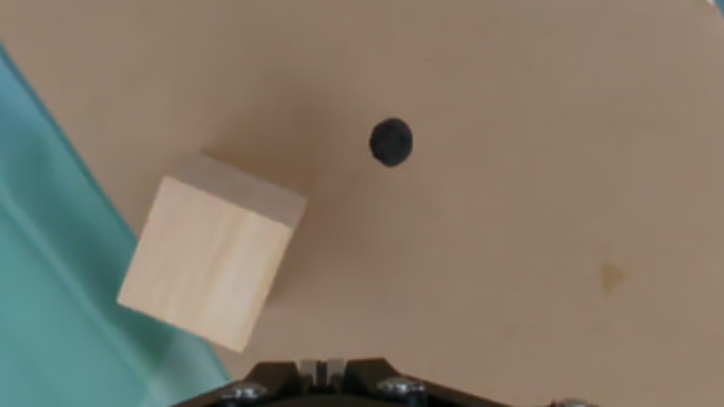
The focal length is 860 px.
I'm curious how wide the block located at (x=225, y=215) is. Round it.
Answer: Looks like 6 centimeters.
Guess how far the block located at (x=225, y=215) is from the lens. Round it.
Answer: About 36 centimeters from the camera.
